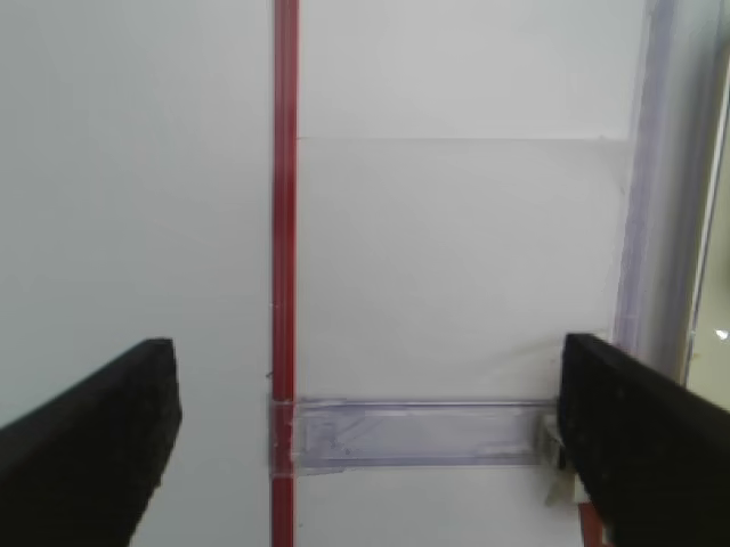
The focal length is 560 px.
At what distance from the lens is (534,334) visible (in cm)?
27.3

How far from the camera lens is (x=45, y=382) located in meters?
0.269

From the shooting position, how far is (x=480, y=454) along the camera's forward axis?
0.285m

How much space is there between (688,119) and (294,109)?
0.579ft

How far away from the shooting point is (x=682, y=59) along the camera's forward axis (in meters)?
0.249

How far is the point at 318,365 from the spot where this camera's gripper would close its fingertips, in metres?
0.156

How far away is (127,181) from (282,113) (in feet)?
0.249

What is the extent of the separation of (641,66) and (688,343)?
135 millimetres

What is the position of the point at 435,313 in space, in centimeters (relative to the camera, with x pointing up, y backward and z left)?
(-3.2, -26.9, -3.3)

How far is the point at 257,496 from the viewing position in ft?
0.937

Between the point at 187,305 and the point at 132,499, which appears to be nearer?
the point at 132,499

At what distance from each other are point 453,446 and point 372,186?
5.43 inches

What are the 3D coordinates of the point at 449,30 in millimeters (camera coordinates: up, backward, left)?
(94, -243, -36)

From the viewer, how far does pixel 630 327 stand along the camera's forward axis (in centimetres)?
27.4

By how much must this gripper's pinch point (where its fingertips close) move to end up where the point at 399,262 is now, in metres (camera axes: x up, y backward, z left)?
(0.021, -0.142, -0.015)

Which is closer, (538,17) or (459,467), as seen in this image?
(538,17)

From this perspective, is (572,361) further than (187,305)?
No

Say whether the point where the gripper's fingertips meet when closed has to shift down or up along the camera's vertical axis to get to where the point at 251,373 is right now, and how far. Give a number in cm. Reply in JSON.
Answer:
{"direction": "down", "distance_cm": 3.3}

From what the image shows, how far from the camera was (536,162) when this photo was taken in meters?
0.256

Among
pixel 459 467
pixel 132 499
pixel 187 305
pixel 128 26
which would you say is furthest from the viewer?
pixel 459 467

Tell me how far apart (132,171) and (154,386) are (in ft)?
0.587

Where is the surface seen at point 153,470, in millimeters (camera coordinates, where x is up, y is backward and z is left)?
(-37, -93, 35)

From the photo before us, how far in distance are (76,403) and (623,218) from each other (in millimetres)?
243

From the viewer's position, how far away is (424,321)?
0.270m

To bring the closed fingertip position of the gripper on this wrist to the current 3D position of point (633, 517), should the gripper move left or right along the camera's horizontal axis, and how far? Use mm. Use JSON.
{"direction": "right", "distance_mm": 36}

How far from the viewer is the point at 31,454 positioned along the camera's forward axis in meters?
0.073

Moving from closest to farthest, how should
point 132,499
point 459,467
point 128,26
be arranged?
point 132,499, point 128,26, point 459,467
